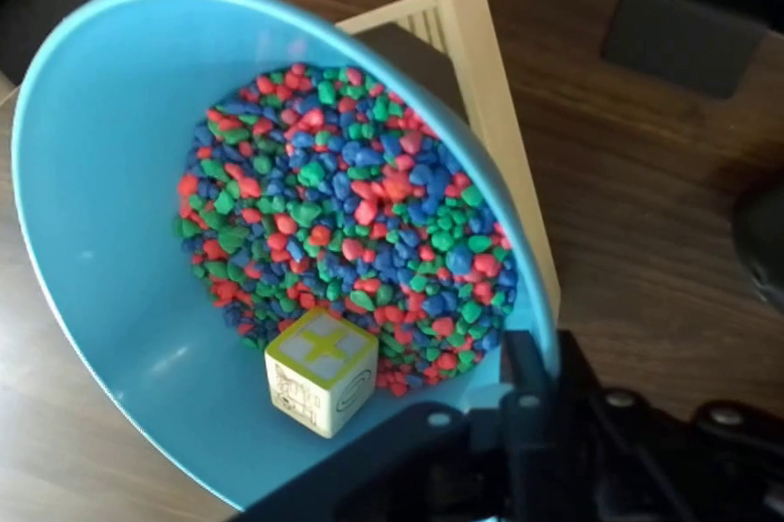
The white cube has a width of 41 mm.
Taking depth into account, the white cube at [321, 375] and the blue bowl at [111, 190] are 91 mm apart.
